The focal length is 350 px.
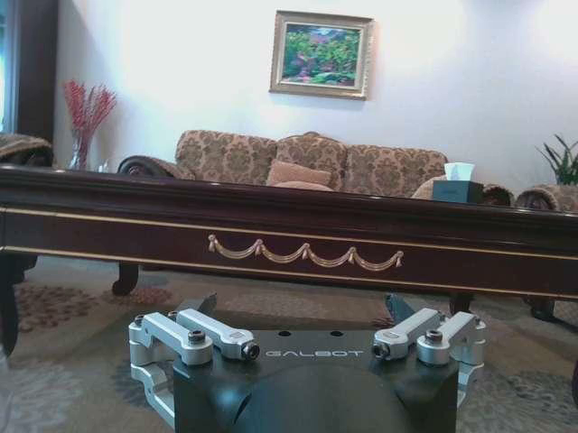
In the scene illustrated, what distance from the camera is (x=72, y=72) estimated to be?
2.988 meters

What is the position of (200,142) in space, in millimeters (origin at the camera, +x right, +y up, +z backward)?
(-633, 588, -2685)

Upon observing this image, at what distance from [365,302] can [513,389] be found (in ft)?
2.725

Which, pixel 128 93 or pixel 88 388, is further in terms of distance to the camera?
pixel 128 93

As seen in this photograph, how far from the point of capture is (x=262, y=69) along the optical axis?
293.9cm

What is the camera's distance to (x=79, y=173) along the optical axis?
0.791 m

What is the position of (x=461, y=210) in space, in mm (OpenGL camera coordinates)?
(397, 20, -791)

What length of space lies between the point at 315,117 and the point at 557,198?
180.7 centimetres

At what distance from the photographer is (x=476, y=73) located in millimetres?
2890

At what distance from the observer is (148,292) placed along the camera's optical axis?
1.649 meters

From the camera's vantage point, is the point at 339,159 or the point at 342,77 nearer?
the point at 339,159

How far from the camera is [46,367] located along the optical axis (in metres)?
0.918

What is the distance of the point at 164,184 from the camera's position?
2.560ft

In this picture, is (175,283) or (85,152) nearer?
(175,283)

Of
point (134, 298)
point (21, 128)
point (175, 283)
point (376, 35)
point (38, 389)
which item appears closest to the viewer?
point (38, 389)

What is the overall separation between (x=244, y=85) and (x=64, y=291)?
2.114m

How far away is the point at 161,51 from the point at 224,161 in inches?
46.58

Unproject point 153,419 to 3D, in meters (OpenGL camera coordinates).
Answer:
(-0.278, -0.426, -0.748)

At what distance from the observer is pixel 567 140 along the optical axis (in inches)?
113.96

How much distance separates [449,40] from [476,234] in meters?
2.716

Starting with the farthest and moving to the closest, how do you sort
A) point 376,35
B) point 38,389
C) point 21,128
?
point 376,35 > point 21,128 > point 38,389

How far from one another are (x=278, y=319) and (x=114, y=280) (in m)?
0.941

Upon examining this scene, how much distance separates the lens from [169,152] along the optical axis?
299.9 centimetres
